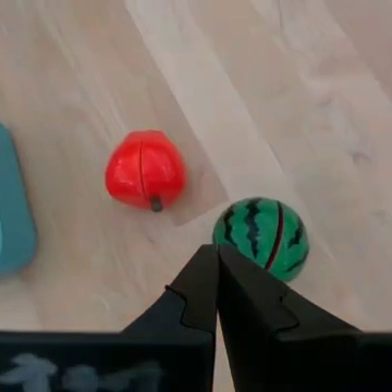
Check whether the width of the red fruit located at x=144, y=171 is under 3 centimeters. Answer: No.
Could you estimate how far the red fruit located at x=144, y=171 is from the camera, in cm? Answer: Approximately 23.7 centimeters.
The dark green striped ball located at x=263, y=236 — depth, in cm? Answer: Approximately 20.9 centimeters.
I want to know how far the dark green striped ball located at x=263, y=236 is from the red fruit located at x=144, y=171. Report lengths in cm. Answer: Approximately 8.8 centimeters.
